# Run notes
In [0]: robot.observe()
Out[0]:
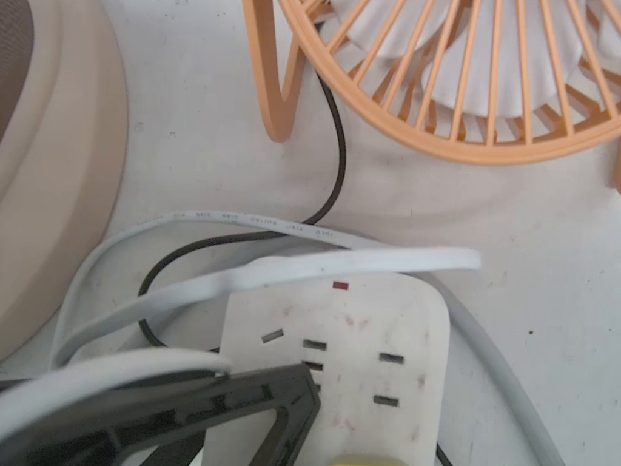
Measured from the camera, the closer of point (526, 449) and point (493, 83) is point (493, 83).
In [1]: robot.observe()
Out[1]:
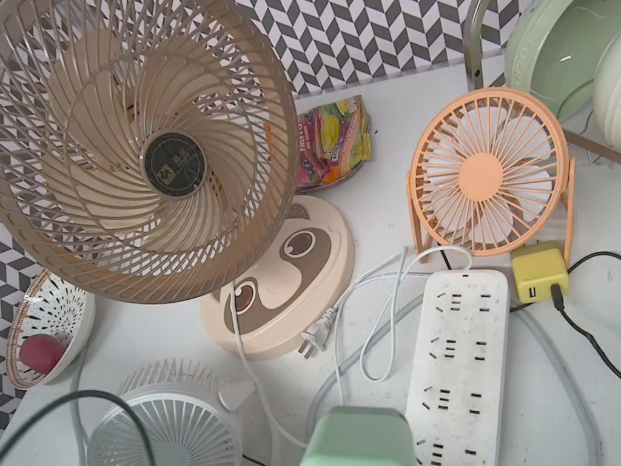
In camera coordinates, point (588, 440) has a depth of 28.0 centimetres.
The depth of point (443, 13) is 57.2 centimetres.
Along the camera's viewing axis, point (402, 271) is 42.1 centimetres out.
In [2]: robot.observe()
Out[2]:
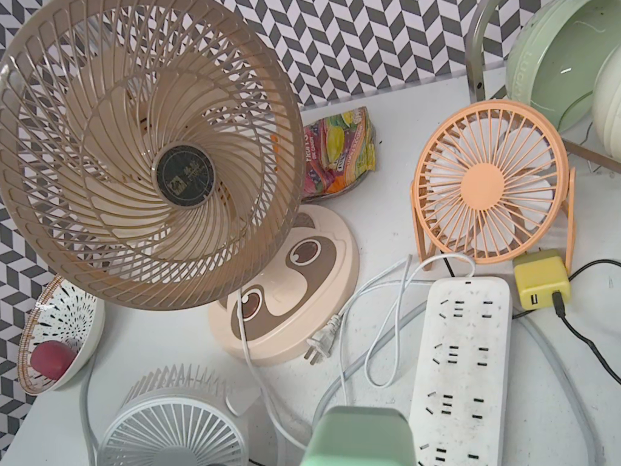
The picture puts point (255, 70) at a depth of 39.1 centimetres.
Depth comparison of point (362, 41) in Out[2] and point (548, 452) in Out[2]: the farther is point (362, 41) in Out[2].
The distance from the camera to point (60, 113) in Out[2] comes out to 29.7 centimetres.
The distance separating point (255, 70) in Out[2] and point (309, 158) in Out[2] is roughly 18.3 centimetres.
